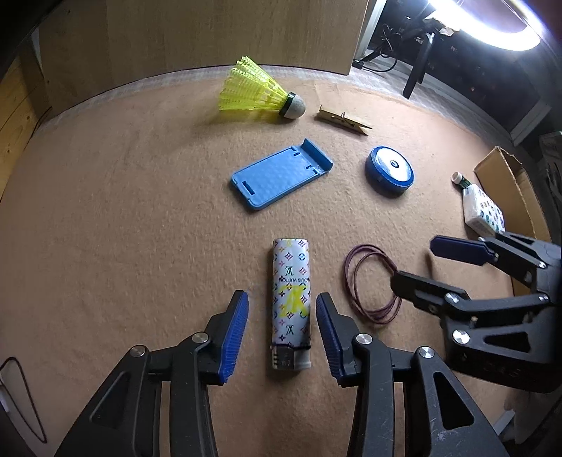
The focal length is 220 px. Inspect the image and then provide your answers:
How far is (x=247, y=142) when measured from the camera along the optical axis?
0.177 meters

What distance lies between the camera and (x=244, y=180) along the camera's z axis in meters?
0.156

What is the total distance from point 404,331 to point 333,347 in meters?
0.096

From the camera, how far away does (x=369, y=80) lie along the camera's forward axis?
0.276 m

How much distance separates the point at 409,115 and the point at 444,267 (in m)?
0.232

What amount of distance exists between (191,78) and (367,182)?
26.8 centimetres

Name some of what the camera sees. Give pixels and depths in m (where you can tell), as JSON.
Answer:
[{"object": "blue phone stand", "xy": [281, 174], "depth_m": 0.162}, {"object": "round blue case", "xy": [390, 169], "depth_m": 0.172}, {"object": "patterned lighter", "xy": [291, 299], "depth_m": 0.124}, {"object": "wooden clothespin", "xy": [344, 121], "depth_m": 0.198}, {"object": "cardboard box", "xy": [509, 183]}, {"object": "yellow shuttlecock", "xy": [253, 91], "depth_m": 0.161}]

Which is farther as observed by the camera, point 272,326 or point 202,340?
point 272,326

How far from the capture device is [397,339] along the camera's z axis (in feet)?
0.434

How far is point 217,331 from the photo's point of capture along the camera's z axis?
82 millimetres

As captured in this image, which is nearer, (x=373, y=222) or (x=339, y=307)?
(x=339, y=307)

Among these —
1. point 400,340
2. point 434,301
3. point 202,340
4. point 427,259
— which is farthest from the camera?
point 427,259

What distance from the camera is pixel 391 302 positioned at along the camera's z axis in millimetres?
141

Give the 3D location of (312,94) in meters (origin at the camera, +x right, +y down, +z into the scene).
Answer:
(0.038, -0.179, 0.221)

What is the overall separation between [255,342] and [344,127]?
0.715 feet

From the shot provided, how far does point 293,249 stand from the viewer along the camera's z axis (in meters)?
0.134

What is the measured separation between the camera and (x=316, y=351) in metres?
0.124

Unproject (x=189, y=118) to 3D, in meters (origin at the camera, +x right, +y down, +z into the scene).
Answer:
(-0.096, -0.124, 0.182)
